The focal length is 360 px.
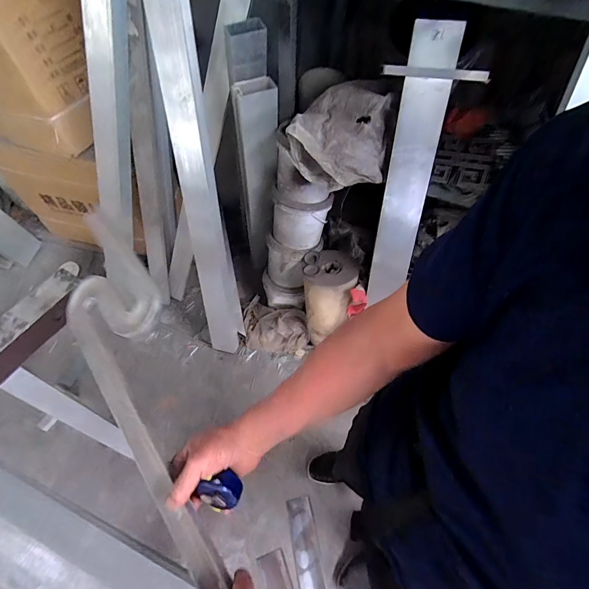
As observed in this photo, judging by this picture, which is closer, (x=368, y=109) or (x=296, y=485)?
(x=368, y=109)

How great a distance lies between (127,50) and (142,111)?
191 mm

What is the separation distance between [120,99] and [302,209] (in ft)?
2.02

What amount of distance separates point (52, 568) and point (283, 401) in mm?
484

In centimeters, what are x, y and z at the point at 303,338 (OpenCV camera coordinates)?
(3.6, 18.3, 147.6)

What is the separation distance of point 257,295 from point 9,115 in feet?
3.49

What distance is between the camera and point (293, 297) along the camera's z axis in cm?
148.9

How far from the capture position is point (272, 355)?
1.50 m

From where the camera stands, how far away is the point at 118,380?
21.58 inches

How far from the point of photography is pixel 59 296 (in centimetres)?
88.2

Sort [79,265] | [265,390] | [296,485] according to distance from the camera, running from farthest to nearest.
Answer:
[79,265], [265,390], [296,485]

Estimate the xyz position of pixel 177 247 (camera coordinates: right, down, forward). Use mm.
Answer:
(-505, -202, 1543)

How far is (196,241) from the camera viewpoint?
1302 millimetres

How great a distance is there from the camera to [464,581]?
0.31 metres

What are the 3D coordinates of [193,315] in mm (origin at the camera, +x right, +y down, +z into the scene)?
(-460, 97, 1620)

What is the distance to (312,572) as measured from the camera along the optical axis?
51.4cm

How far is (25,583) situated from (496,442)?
0.71 m

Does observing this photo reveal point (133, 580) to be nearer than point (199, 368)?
Yes

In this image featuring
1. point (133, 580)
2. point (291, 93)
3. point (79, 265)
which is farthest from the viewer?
point (79, 265)

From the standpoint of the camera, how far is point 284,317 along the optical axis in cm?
150.0

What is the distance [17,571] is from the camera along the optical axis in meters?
0.55

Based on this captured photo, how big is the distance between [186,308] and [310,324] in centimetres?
60.8

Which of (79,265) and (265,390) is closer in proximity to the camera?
(265,390)
